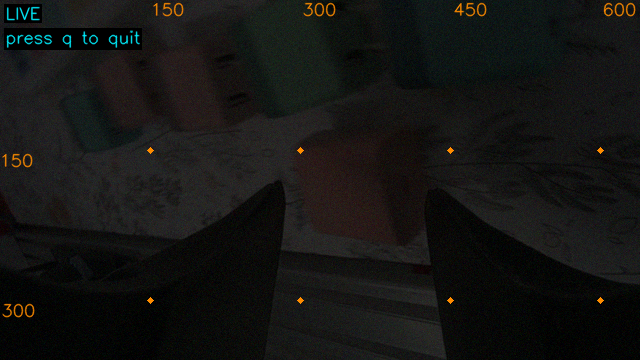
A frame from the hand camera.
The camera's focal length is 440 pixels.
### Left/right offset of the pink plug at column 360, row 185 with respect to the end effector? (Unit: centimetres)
right: 0.2 centimeters

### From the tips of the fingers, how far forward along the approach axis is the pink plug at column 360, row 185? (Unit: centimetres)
~0.7 centimeters

